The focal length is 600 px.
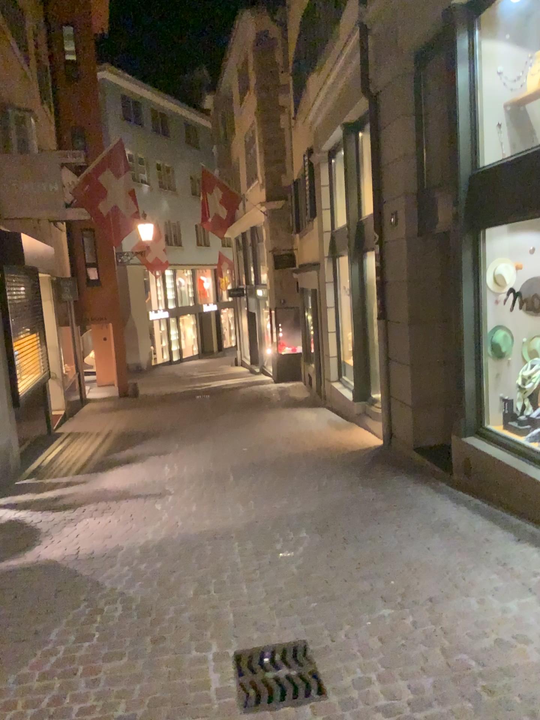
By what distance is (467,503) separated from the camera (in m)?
4.88

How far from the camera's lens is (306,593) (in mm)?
3535

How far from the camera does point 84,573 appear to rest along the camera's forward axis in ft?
13.2

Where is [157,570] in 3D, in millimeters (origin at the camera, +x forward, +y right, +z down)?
(4008, -745, 1465)

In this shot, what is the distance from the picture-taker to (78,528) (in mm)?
4945

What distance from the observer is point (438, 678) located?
2.61 m

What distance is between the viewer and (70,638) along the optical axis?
10.4 ft

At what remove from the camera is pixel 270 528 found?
4699 mm

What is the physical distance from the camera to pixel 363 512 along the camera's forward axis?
486cm

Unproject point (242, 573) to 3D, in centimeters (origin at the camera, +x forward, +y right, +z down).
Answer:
(389, -17, 144)

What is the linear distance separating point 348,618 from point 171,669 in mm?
960

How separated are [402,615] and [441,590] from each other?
38 cm

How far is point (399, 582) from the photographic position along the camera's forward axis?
3.58m

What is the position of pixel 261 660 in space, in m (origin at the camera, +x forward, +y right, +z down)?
(2.88, -0.03, 1.48)
